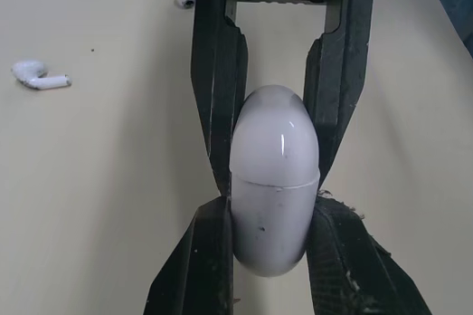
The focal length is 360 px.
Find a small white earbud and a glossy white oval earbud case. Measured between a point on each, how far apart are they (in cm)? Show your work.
Small white earbud: at (41, 76), depth ≈ 20.6 cm
Glossy white oval earbud case: at (274, 193), depth ≈ 7.5 cm
Gap across the image ≈ 13.8 cm
Depth gap = 20.6 − 7.5 = 13.1 cm
Distance = √(gap across the image² + depth gap²) = √(13.8² + 13.1²) = 19.0 cm
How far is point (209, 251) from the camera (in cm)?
6.8
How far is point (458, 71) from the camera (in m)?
0.219
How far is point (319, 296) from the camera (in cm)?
7.5
